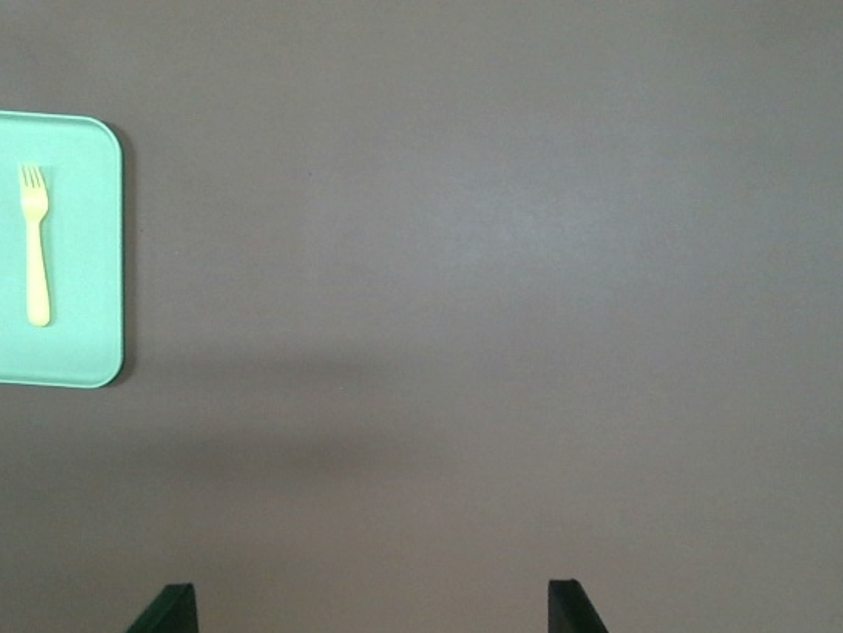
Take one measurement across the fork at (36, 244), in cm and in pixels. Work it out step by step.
Physical size: about 16.0 cm
Endpoints: (32, 163), (41, 325)
Size in pixels = sqrt((41 - 32)^2 + (325 - 163)^2) = 162 px
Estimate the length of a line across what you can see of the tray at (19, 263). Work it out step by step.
Physical size: about 26.7 cm
Endpoints: (19, 113), (19, 382)
Size in pixels = 382 - 113 = 269 px
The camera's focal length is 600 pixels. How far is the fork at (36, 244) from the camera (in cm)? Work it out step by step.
Depth = focal length * physical size / size in pixels = 600 * 16.0 / 162 = 59.3 cm
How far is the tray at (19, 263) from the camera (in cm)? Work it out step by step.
Depth = focal length * physical size / size in pixels = 600 * 26.7 / 269 = 59.6 cm
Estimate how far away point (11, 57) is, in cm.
56.8
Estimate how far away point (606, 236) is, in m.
0.59
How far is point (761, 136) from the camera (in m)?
0.57
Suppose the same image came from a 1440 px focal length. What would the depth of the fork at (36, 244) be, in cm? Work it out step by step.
Depth = focal length * physical size / size in pixels = 1440 * 16.0 / 162 = 142.2 cm
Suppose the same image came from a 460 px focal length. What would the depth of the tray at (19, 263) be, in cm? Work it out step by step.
Depth = focal length * physical size / size in pixels = 460 * 26.7 / 269 = 45.7 cm
